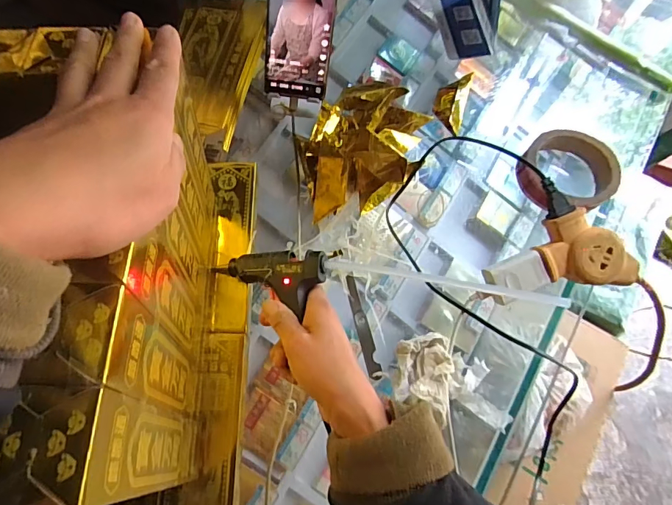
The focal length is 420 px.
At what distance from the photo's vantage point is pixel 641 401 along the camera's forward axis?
1.290 m

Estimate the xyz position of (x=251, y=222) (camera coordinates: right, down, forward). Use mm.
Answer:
(-95, -33, 454)

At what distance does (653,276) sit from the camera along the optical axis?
141.3 cm

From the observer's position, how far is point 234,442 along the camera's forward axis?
1.248 feet

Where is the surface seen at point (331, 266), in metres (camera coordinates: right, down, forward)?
(-0.007, 0.016, 0.476)

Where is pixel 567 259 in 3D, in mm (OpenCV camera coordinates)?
(230, 6, 464)

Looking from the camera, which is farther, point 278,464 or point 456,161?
point 456,161

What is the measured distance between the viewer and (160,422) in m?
0.239

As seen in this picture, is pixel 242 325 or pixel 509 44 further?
pixel 509 44

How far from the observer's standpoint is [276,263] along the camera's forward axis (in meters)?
0.399

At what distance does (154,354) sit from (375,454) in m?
0.163

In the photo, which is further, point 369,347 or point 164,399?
point 369,347

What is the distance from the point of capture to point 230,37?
531 millimetres

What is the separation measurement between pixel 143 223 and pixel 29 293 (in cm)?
5.6

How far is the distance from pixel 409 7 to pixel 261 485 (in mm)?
767

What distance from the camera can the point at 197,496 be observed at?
0.362 m

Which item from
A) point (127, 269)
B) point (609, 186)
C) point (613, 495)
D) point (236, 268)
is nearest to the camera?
point (127, 269)

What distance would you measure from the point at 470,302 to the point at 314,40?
17.27 inches

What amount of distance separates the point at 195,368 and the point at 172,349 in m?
0.081

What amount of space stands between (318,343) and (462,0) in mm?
558

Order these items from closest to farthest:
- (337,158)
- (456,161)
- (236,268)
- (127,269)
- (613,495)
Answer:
(127,269) < (236,268) < (337,158) < (456,161) < (613,495)

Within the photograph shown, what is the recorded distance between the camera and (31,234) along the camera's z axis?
0.129 m

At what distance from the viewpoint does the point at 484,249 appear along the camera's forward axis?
0.696 meters
